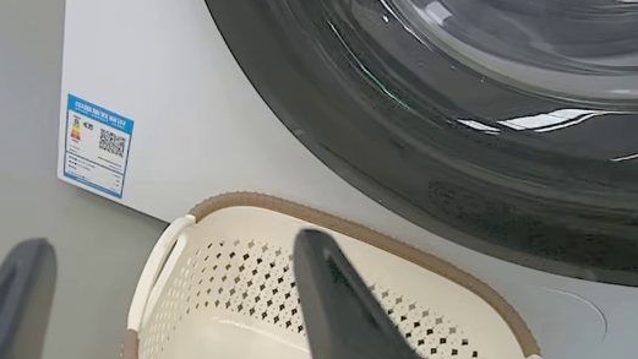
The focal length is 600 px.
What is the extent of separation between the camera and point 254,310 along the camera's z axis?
0.560 meters

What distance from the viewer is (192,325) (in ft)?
1.752

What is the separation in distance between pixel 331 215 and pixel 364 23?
172mm

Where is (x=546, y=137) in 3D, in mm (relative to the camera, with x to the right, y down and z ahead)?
(138, -27, 408)

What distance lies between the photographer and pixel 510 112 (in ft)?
1.331

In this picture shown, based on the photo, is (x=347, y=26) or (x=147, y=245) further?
(x=147, y=245)

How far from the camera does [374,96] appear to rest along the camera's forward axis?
1.341 feet

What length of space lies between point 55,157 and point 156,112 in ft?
0.625

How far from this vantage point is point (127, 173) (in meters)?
0.549

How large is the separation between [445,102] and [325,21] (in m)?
0.094

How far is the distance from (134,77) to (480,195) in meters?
0.273

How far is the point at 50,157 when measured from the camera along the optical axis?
60.4 centimetres

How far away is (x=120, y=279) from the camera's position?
545 millimetres

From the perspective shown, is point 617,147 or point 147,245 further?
point 147,245

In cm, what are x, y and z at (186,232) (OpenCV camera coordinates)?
(-10.1, 4.1, 45.0)

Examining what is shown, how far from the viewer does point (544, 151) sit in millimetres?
411

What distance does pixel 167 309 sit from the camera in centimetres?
46.9

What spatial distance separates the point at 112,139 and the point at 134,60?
3.85 inches

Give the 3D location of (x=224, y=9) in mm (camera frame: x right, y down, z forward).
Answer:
(-61, -110, 379)

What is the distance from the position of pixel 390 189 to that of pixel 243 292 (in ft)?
0.604
